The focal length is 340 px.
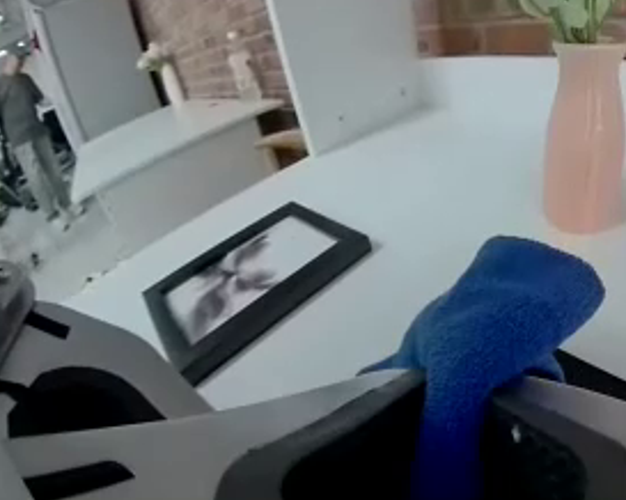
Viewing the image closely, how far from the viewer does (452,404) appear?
0.282 ft

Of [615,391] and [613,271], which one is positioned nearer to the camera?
[615,391]

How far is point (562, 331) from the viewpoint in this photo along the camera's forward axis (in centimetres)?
8.6

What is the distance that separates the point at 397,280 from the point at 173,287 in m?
0.181

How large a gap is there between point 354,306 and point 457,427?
139mm

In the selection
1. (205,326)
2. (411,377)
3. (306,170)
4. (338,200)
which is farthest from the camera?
(306,170)

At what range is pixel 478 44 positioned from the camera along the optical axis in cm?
45.5

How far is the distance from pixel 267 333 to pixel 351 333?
0.187 ft

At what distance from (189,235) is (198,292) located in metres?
0.124

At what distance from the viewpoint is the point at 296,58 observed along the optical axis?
396 mm

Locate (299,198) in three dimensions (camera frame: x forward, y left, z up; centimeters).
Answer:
(37.4, 1.5, 5.4)

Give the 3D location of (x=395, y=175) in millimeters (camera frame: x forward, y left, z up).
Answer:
(350, -83, 77)

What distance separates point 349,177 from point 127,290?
24.6 centimetres

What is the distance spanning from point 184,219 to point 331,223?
78.3 centimetres

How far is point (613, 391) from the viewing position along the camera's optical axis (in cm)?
10.2

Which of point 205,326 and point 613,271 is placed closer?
point 613,271

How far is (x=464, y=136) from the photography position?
1.240 ft

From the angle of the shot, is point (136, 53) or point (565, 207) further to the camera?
point (136, 53)

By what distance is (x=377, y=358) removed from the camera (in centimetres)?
18.3

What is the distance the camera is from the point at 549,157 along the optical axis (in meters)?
0.186

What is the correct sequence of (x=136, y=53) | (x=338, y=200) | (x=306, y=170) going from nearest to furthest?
1. (x=338, y=200)
2. (x=306, y=170)
3. (x=136, y=53)

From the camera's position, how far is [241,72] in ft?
3.434

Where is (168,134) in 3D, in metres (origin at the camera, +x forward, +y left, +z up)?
(1.077, 0.459, 0.338)
